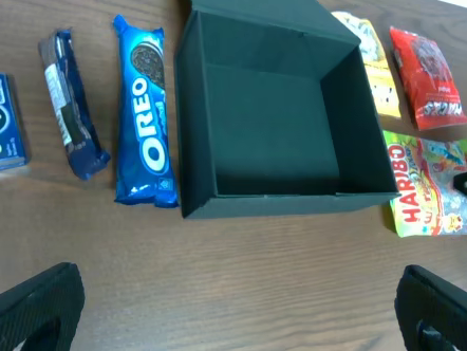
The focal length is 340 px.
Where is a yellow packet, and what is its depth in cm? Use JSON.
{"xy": [384, 88], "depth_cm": 47.4}
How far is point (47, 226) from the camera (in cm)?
27.9
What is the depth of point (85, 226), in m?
0.290
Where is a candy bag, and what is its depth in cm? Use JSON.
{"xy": [435, 211], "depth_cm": 43.2}
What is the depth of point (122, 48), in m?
0.325
